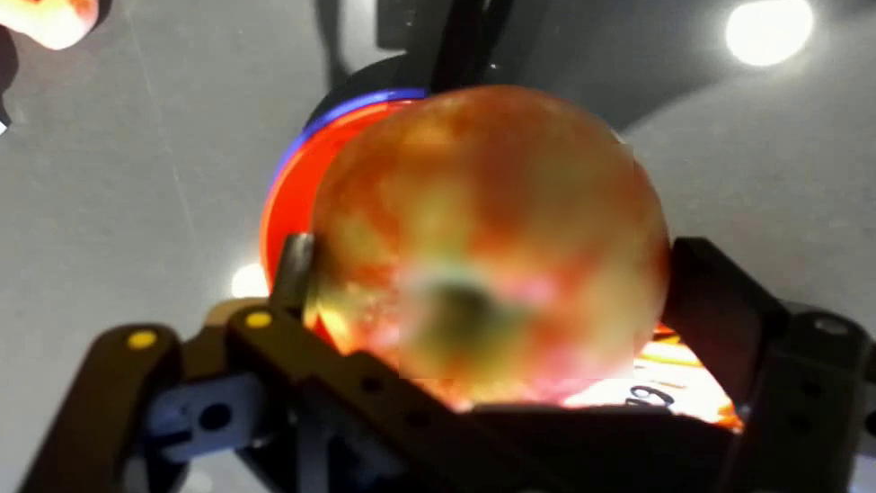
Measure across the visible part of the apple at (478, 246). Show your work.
Actual size ≈ 7.9 cm
Edges: (315, 237), (668, 258)
Size in the image = √((668 - 315)² + (258 - 237)²) = 354 px
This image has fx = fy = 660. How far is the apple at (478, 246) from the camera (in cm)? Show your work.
Distance = focal length · actual size / size in the image = 660 · 7.9 / 354 = 14.7 cm
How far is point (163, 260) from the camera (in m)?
0.371
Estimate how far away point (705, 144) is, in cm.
29.5
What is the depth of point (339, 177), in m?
0.155
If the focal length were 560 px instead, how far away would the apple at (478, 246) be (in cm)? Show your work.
Distance = focal length · actual size / size in the image = 560 · 7.9 / 354 = 12.5 cm
